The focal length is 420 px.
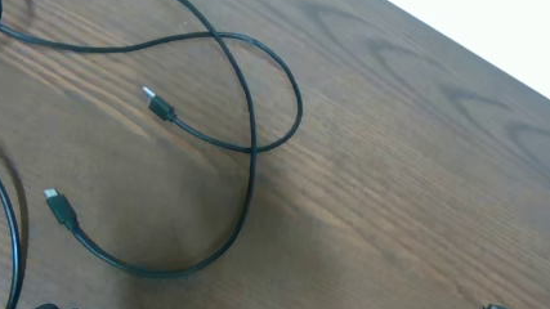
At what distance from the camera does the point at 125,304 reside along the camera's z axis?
0.905 ft

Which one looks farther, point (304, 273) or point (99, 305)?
point (304, 273)

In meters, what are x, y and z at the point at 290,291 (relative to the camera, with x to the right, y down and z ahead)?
(0.012, 0.107, 0.321)

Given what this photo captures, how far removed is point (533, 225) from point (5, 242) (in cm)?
49.7

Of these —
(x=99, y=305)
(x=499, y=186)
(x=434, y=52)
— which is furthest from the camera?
(x=434, y=52)

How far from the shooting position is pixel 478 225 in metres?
0.42

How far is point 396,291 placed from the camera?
354 mm

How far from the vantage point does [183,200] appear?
0.33 meters

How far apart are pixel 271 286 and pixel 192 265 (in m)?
0.06

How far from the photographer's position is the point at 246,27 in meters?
0.44

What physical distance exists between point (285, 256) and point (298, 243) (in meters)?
0.02

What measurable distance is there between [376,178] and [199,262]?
0.19 m

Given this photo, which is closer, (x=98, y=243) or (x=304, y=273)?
(x=98, y=243)

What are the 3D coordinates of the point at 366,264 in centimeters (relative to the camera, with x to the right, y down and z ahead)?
(7.9, 9.5, 35.6)

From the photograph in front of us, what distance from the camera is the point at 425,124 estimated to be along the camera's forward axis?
1.538 ft

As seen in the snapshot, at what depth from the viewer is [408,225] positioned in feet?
1.29

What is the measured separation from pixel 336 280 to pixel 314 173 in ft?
0.32

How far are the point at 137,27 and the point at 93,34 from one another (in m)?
0.04

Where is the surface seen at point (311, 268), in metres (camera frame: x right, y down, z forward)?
(0.029, 0.093, 0.337)

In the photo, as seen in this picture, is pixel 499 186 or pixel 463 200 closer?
pixel 463 200

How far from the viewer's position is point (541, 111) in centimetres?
56.4

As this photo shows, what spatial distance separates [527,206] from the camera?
0.47m

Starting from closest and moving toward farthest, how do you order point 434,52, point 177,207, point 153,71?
point 177,207, point 153,71, point 434,52
